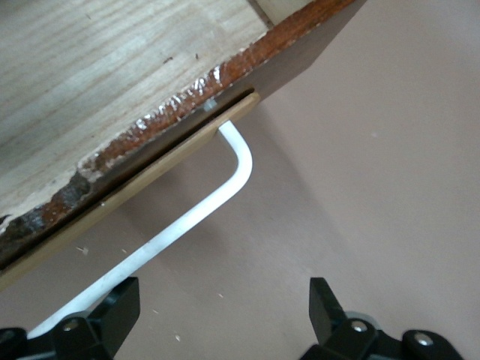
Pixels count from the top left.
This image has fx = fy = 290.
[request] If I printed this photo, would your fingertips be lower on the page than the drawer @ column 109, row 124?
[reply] Yes.
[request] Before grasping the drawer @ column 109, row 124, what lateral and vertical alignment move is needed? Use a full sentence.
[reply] Lining the jaws up with the drawer requires a translation of 9.1 cm to the left and 10.2 cm up.
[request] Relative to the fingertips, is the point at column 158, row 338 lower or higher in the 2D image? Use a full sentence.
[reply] In the 2D image, the point at column 158, row 338 appears lower than the fingertips.
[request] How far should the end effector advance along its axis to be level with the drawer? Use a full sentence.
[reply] To be level with the drawer, the gripper must still advance 6.4 cm.
